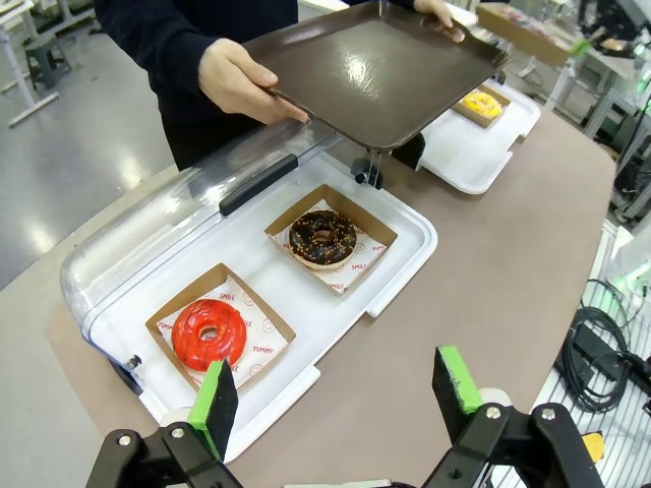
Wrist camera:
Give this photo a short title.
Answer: Donuts in a display case
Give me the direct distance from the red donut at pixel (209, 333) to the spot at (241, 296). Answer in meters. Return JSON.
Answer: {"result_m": 0.071}
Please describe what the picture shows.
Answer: Two robot gripper arms with green tips face a white tray with a clear cover holding a red donut and a dark donut in cardboard boxes, while a person holds a brown tray above the table.
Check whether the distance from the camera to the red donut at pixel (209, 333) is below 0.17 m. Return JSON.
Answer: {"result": false}
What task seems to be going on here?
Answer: A robot seems to be being set up to handle boxed donuts while a person holds a brown tray.
